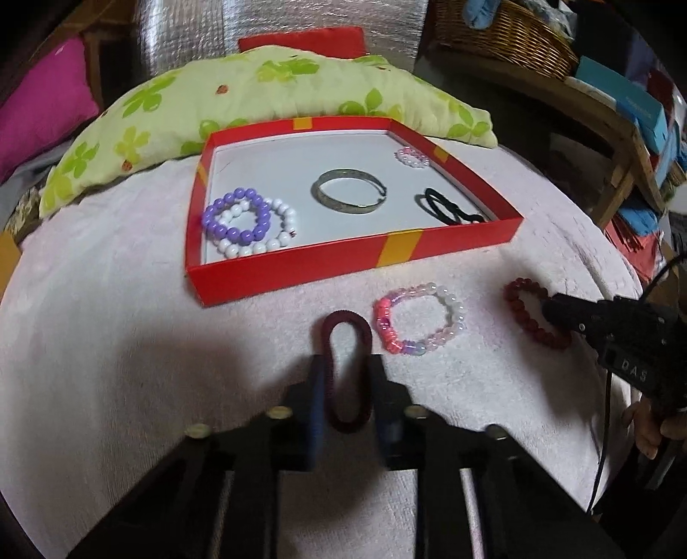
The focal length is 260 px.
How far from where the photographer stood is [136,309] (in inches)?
5.35

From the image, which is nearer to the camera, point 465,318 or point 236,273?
point 236,273

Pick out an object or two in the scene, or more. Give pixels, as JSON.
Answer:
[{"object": "maroon hair tie", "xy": [346, 374]}]

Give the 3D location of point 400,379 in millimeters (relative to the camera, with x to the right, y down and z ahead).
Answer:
(29, 43, 128)

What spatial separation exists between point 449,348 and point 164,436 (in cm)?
16.2

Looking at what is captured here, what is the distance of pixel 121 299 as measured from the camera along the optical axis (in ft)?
0.45

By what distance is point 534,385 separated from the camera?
0.13 meters

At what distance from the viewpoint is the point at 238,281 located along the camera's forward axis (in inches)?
5.46

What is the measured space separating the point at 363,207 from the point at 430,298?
0.09 meters

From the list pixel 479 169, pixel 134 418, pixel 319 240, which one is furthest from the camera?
pixel 479 169

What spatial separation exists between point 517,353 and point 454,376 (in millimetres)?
54

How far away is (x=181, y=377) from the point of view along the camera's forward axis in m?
0.12

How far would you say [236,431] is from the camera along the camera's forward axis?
7.0 centimetres

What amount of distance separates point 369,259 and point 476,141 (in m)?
0.47

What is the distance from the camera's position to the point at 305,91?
28.9 centimetres

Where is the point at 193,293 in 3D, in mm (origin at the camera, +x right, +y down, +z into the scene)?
(-96, -1, 150)

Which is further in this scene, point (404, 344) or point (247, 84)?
point (247, 84)

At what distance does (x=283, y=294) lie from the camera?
155 millimetres
